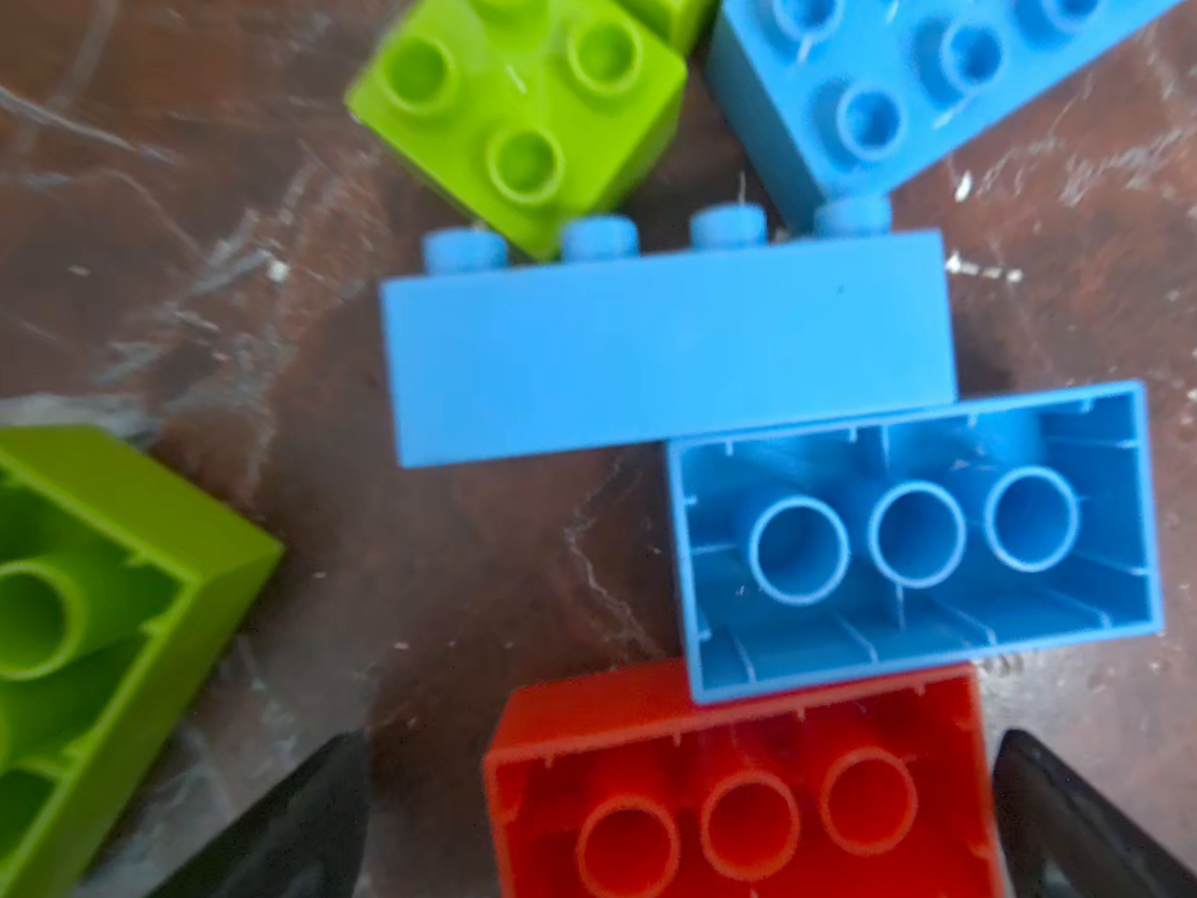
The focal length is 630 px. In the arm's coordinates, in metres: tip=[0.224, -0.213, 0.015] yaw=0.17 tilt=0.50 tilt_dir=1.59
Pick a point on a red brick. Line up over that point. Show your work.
Red brick: pixel (742, 816)
Going straight down, the gripper lands at: (674, 777)
Gap right in the picture ~ 0.009 m
Gap up in the picture ~ -0.002 m
Picture right, in the arm's axes = (cos(yaw), sin(yaw)) = (cos(0.17), sin(0.17)) = (0.986, 0.169)
Picture up, in the arm's axes = (-sin(yaw), cos(yaw)) = (-0.169, 0.986)
Move = gap right * picture right + gap up * picture up = 0.009 * (0.986, 0.169) + (-0.002) * (-0.169, 0.986) = (0.009, 0.000) m
New position = tip + move = (0.224, -0.213) + (0.009, 0.000) = (0.233, -0.213) m
Distance to move = sqrt(0.009**2 + 0.000**2) = 0.009 m
Lined up to begin with (within 0.02 m)? 0.009 < 0.02, so yes
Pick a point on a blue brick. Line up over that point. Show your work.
Blue brick: pixel (917, 540)
Going straight down, the gripper lands at: (674, 777)
Gap right in the picture ~ 0.032 m
Gap up in the picture ~ 0.034 m
Picture right, in the arm's axes = (cos(yaw), sin(yaw)) = (cos(0.17), sin(0.17)) = (0.986, 0.169)
Picture up, in the arm's axes = (-sin(yaw), cos(yaw)) = (-0.169, 0.986)
Move = gap right * picture right + gap up * picture up = 0.032 * (0.986, 0.169) + 0.034 * (-0.169, 0.986) = (0.026, 0.039) m
New position = tip + move = (0.224, -0.213) + (0.026, 0.039) = (0.250, -0.174) m
Distance to move = sqrt(0.026**2 + 0.039**2) = 0.047 m
Lined up to begin with (within 0.02 m)? 0.047 >= 0.02, so no
